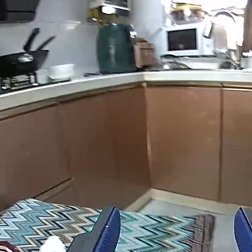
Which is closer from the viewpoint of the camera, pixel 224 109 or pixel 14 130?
pixel 14 130

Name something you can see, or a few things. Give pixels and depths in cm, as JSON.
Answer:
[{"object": "white paper", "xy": [52, 243], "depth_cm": 53.8}]

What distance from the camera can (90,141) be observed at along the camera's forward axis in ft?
3.712

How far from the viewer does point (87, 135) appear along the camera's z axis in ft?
3.655

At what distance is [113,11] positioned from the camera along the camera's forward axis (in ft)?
5.810

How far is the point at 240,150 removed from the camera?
117.5 cm

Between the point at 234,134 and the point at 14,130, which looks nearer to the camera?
the point at 14,130

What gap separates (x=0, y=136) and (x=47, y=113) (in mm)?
213

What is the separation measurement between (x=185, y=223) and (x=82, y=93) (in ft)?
2.306

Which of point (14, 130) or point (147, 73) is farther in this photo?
point (147, 73)

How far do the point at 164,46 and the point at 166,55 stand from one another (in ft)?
0.626

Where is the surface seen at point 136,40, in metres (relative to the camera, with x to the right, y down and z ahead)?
(0.054, -0.539, 1.553)

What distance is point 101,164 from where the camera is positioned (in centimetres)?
120.4

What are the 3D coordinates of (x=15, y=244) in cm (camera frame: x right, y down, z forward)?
(-29.5, 28.6, 55.3)

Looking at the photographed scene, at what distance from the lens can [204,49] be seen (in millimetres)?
1677

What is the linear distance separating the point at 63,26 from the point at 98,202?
1.163 meters

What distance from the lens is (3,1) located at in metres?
1.124

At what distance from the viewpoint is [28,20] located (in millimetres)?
1347
